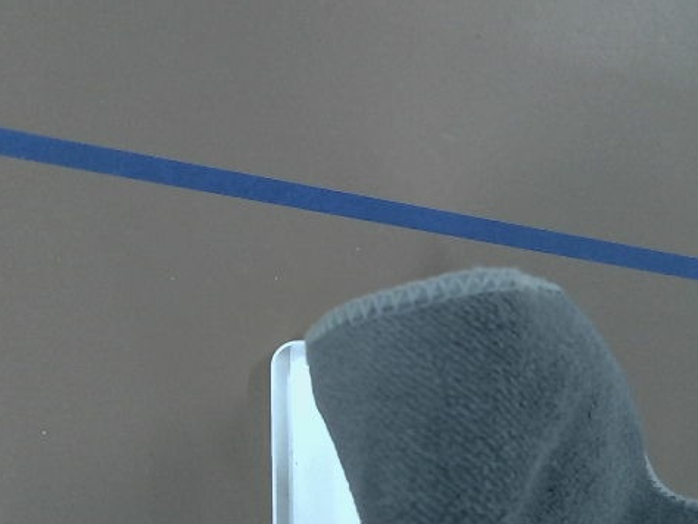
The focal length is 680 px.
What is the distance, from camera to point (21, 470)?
26.5 centimetres

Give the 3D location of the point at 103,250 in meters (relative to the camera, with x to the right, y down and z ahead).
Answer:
(-0.095, -0.004, 0.272)

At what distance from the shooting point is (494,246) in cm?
29.7

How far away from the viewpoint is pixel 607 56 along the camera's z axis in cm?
30.8

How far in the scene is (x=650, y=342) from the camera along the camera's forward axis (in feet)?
1.009

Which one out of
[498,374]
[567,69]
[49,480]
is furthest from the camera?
[567,69]

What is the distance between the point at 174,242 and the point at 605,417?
0.190 m

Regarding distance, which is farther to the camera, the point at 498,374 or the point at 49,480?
the point at 49,480

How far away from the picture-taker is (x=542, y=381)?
0.125 metres

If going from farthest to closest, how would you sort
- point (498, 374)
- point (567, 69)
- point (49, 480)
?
1. point (567, 69)
2. point (49, 480)
3. point (498, 374)

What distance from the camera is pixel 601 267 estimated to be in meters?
0.305

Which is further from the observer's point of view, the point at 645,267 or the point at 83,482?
the point at 645,267

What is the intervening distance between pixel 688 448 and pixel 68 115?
0.305 meters

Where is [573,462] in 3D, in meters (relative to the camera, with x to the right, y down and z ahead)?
(0.044, 0.040, 0.132)

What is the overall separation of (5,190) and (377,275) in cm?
14.6

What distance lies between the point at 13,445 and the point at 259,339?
10.0 centimetres

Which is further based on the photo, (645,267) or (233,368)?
(645,267)

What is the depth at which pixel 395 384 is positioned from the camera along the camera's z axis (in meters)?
0.126

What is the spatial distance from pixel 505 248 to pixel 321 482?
0.127 m

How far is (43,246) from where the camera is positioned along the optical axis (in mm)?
269

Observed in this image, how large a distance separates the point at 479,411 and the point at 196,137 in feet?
0.637

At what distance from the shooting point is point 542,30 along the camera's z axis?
0.303 metres

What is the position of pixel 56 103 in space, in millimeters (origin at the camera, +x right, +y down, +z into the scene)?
(-111, -60, 271)
